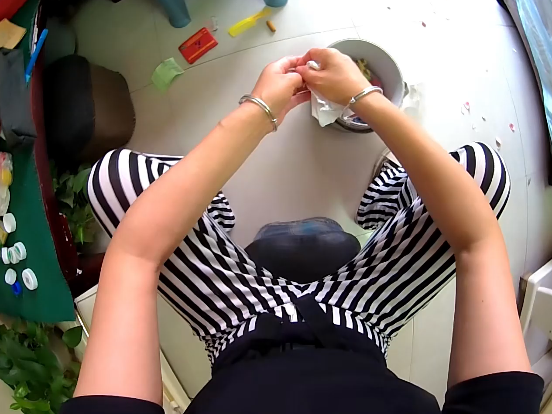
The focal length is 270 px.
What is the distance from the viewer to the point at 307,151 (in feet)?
2.328

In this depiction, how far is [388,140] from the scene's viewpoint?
0.291m

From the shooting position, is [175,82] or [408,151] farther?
[175,82]

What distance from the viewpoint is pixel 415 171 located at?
0.921 feet

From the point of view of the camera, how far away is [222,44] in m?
0.658

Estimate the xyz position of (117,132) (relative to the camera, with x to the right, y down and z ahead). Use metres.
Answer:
(-0.437, -0.203, 0.629)

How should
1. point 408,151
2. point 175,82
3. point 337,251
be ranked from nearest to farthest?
point 408,151, point 337,251, point 175,82

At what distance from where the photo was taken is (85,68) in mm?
470

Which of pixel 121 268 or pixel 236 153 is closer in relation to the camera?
pixel 121 268

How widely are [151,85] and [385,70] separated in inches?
29.04

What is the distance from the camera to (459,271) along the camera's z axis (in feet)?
0.834

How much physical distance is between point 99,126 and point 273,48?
0.515 metres

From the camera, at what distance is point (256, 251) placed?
549 mm

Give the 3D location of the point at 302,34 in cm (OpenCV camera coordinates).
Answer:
(8.6, -48.9, 65.2)

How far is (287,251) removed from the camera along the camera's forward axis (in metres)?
0.532

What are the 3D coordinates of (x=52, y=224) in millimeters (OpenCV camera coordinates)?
(-372, 37, 334)

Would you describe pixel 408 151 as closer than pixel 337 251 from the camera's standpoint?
Yes

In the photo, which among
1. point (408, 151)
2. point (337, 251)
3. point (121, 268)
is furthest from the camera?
point (337, 251)

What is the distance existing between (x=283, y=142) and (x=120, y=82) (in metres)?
0.533

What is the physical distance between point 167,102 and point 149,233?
573 mm

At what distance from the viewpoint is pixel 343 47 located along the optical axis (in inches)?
30.03

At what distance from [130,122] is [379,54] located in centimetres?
83.4

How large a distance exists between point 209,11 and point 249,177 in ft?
1.768
